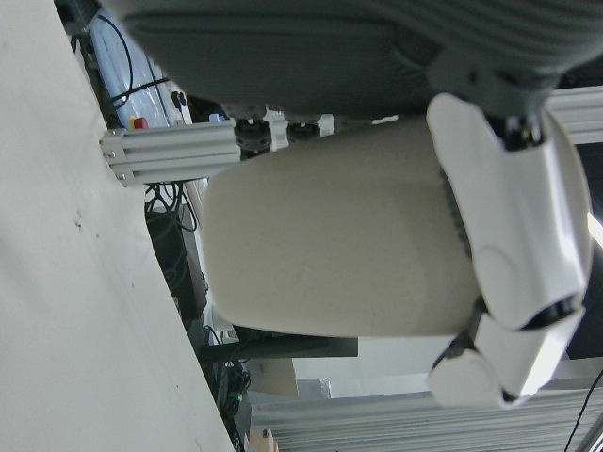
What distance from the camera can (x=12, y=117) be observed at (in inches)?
14.44

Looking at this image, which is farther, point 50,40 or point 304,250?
point 50,40

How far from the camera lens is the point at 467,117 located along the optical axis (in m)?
0.074

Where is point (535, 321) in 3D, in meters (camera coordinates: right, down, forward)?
(0.044, 0.019, 0.083)

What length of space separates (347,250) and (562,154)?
0.050 meters

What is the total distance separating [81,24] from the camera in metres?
0.543

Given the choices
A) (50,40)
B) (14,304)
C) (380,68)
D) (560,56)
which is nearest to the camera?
(560,56)

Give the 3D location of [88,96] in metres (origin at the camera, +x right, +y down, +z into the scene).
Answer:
(-0.246, -0.146, 0.497)

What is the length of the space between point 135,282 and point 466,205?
57.1 centimetres

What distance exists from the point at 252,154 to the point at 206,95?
6.1 centimetres

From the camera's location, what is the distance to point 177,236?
79.8cm

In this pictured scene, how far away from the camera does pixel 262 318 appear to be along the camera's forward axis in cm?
12.2

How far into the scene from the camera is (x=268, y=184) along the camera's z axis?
0.120m

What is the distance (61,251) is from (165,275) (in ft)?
1.250

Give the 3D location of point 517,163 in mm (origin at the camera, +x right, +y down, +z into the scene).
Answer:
(35, -10, 72)

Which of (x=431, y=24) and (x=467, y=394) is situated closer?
(x=431, y=24)

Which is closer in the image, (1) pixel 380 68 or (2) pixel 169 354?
(1) pixel 380 68

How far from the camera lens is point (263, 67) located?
0.082m

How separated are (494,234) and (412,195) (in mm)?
29

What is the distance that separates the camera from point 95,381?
1.518ft

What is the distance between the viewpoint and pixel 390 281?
4.13 inches

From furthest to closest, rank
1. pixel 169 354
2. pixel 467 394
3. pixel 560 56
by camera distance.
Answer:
1. pixel 169 354
2. pixel 467 394
3. pixel 560 56
